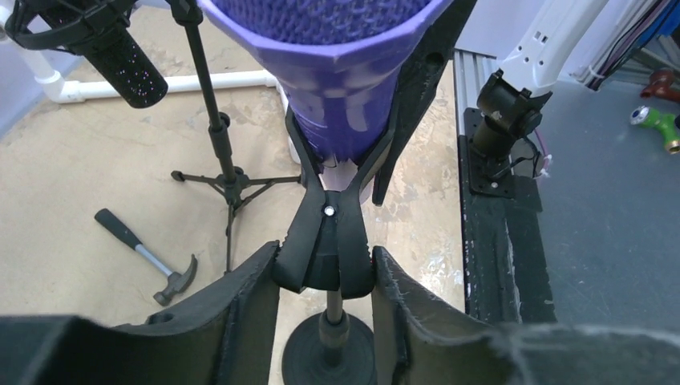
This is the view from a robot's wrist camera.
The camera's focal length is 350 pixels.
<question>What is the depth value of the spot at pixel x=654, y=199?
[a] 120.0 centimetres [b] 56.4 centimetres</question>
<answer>[b]</answer>
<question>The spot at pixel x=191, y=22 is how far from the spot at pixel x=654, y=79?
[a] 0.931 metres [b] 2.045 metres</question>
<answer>[a]</answer>
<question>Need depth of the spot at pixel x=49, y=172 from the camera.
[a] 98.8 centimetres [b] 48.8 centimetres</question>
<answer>[b]</answer>
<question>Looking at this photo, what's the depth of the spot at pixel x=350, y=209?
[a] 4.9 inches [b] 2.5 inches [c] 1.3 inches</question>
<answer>[a]</answer>
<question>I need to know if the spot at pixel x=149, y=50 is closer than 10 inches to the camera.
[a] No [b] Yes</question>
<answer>[a]</answer>
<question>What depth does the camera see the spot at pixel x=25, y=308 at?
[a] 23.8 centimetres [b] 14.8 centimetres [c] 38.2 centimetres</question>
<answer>[c]</answer>
